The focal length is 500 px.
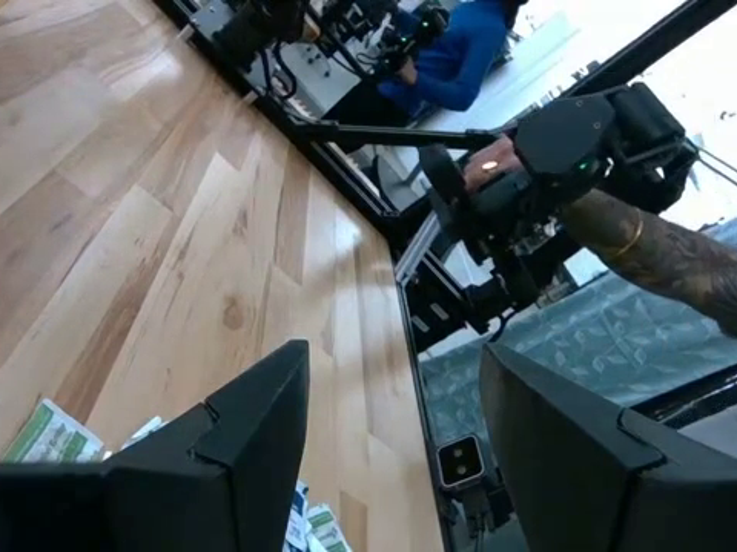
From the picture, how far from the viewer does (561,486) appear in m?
0.072

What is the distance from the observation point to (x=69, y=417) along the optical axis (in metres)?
0.225

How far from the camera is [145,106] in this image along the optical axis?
0.446m

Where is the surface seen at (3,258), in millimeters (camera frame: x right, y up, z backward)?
(-187, 9, -245)

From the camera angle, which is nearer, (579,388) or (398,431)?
(579,388)

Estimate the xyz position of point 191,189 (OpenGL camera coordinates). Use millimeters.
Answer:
(-155, 76, -429)

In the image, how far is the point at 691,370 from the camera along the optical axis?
2.054 meters

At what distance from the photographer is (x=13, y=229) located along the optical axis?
0.851 ft

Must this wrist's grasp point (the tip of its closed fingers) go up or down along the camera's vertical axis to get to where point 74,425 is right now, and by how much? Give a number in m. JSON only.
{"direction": "down", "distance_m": 0.050}

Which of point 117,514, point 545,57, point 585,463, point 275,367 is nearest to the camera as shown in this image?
point 117,514

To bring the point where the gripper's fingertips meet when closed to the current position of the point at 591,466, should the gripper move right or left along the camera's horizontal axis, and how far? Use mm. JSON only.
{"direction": "right", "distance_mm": 23}

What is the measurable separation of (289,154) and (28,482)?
0.682 metres

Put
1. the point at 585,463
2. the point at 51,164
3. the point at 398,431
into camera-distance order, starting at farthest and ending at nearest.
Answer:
the point at 398,431, the point at 51,164, the point at 585,463

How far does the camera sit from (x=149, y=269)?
0.329 m

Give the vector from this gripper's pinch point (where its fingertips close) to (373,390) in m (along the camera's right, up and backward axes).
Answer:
(-0.001, -0.092, -0.379)

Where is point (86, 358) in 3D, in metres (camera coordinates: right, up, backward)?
(-0.147, -0.043, -0.252)

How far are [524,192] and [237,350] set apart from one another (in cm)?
24.6

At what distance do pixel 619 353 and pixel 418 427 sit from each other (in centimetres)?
198.8

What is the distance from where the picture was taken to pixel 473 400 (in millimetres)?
2491

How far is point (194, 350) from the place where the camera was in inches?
12.59

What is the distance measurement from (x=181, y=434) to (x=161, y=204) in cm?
35.5

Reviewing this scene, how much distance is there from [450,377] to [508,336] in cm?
36.7

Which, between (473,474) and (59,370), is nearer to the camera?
(59,370)

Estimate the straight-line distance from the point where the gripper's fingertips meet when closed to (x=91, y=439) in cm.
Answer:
18.9

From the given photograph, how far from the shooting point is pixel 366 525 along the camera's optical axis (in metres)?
0.359

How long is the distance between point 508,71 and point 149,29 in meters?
3.895
